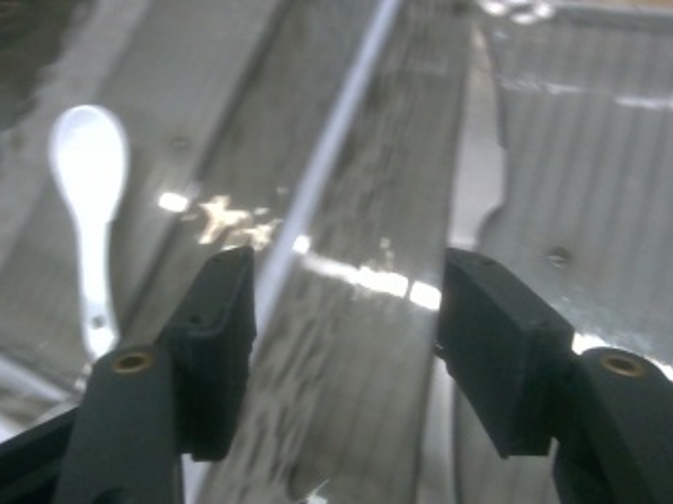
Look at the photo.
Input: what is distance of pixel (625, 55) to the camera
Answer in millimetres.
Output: Close to 214 mm.
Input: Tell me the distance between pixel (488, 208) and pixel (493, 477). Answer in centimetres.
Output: roughly 11 cm
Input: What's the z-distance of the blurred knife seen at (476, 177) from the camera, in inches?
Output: 8 in or so.
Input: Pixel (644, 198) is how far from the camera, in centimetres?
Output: Looks like 19 cm.
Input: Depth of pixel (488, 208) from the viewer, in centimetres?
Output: 20 cm, roughly.
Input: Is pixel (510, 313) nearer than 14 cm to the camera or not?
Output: Yes.
